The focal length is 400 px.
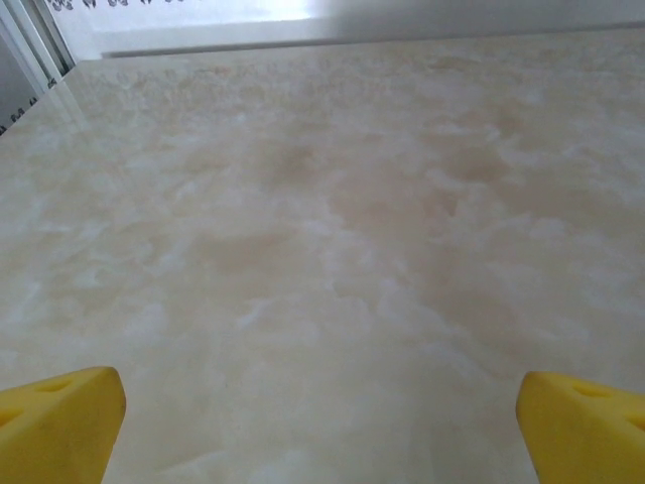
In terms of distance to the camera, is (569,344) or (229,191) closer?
(569,344)

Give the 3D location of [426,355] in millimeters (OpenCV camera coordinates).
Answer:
(45, 45, 161)

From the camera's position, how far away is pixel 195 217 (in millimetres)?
228

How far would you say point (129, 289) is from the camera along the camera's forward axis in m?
0.195

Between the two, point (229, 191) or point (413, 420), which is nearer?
point (413, 420)

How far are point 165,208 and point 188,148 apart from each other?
63mm

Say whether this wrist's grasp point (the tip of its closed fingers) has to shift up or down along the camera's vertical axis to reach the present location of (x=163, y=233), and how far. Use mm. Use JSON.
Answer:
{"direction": "up", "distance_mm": 41}

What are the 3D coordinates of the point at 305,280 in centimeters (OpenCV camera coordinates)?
(-0.5, 1.7, 19.1)

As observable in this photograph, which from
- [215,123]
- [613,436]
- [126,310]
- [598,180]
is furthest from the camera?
[215,123]

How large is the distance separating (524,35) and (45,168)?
42.1cm

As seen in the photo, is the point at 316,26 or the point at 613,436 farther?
the point at 316,26

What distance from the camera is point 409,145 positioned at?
26.0 centimetres

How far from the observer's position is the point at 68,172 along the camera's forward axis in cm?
27.0

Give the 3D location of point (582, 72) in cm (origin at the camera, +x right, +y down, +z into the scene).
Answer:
(21.2, -13.8, 31.2)

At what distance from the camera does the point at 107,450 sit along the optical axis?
0.090 metres

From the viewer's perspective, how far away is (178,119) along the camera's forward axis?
0.309 meters

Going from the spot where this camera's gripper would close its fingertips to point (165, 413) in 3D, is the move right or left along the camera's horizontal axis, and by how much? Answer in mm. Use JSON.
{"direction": "left", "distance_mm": 59}

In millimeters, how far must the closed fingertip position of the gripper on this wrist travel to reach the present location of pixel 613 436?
56

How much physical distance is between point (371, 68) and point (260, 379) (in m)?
0.288

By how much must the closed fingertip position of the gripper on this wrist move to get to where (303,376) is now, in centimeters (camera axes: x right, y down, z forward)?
(-0.6, 1.8, 6.4)

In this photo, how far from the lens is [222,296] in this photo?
188 millimetres

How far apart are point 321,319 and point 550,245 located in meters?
0.119

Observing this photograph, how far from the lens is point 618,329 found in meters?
0.162

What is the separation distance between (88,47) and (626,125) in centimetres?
51.3

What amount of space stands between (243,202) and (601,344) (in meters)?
0.187

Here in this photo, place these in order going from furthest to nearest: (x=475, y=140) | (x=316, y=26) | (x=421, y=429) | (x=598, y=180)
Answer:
(x=316, y=26) → (x=475, y=140) → (x=598, y=180) → (x=421, y=429)

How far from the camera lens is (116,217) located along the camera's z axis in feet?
0.766
